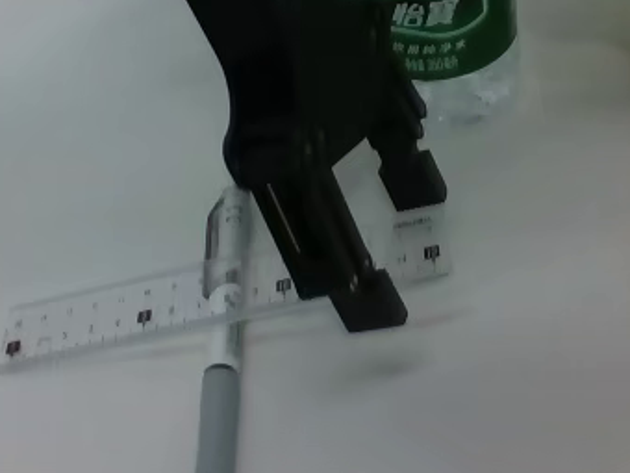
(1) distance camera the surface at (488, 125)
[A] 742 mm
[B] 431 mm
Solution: B
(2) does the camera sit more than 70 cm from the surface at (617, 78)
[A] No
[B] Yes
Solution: A
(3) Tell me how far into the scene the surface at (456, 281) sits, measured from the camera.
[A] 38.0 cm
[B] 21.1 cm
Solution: A
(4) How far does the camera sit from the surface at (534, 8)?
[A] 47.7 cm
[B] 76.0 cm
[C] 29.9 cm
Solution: A
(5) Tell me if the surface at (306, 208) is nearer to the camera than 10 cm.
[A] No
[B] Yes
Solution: A
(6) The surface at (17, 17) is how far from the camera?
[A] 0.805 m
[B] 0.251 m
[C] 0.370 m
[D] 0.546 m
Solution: D
